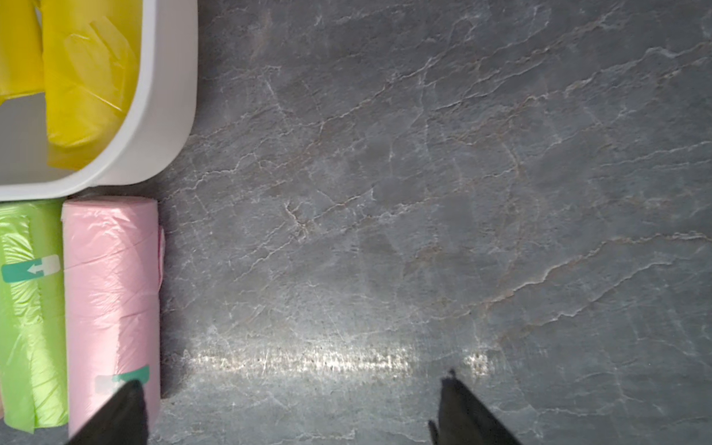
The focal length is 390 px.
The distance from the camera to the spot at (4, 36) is 13.0 centimetres.
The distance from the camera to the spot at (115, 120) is 16.0 centimetres.
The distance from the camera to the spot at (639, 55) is 20.7 centimetres.
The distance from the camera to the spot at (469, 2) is 20.3 centimetres.
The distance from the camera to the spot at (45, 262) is 19.7 centimetres.
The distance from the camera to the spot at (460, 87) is 21.0 centimetres.
